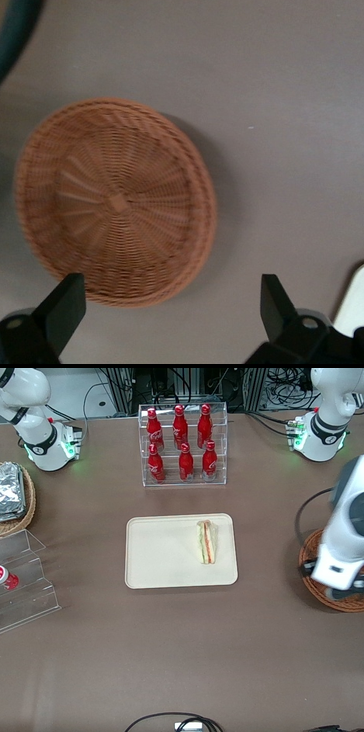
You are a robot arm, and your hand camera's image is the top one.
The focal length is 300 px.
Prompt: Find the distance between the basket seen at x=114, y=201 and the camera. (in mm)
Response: 440 millimetres

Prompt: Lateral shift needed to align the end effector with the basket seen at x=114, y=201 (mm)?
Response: left 108 millimetres

